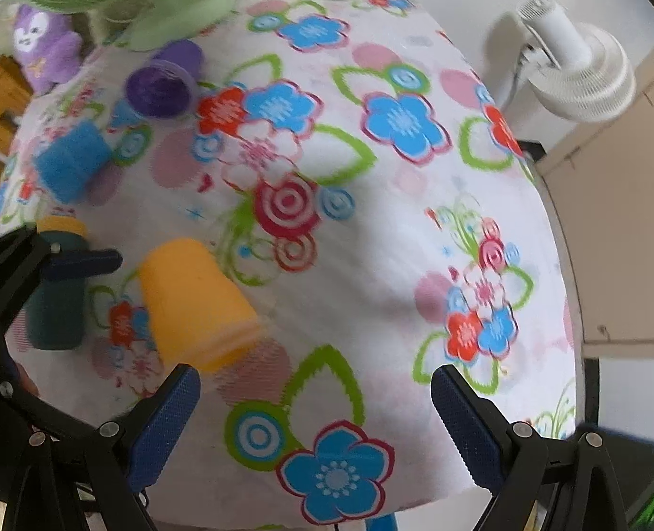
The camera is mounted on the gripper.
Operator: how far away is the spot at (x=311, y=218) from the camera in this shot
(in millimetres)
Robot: Around 217 mm
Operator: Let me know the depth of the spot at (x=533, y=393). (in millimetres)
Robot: Around 190 mm
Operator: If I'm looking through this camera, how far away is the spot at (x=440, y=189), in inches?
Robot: Around 9 in
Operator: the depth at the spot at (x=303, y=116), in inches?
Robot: Around 9 in
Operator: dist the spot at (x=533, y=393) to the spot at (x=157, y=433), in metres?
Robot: Around 0.27 m
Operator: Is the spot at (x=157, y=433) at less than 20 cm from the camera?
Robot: Yes
